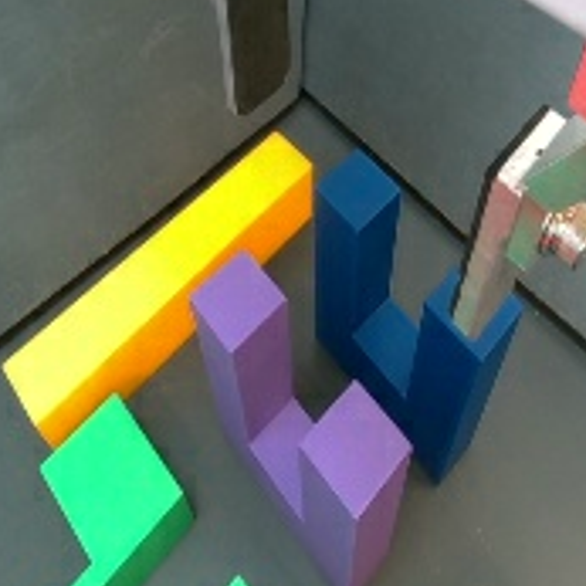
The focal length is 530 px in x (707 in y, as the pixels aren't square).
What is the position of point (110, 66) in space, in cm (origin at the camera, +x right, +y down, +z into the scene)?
(-12.1, -11.4, 35.8)

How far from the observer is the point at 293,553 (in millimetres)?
275

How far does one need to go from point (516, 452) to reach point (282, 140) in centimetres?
20.9

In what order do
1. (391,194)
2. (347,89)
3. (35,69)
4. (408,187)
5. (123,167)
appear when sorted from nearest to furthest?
(391,194) → (35,69) → (123,167) → (408,187) → (347,89)

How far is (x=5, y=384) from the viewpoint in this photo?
0.328m

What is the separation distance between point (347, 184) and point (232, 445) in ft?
0.427

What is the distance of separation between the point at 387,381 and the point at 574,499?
0.114 m

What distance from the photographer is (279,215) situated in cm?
35.0

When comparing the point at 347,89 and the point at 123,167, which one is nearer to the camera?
the point at 123,167

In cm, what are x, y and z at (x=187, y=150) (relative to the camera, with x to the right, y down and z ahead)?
(-7.5, -7.7, 38.8)

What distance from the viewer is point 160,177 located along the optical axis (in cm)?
37.8

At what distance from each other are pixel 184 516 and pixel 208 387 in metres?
0.065

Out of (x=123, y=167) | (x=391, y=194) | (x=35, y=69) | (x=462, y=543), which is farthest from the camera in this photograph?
(x=123, y=167)

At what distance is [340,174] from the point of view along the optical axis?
0.845ft

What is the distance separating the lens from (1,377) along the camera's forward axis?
330mm

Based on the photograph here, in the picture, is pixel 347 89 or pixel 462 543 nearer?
pixel 462 543

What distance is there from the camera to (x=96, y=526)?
25.6 centimetres

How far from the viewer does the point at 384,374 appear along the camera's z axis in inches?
11.01

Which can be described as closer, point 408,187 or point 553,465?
point 553,465

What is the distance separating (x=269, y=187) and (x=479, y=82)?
14.9 cm

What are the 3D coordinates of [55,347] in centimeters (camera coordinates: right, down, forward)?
(-12.9, 2.2, 29.5)

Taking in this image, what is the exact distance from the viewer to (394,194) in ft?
0.821

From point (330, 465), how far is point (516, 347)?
0.185m
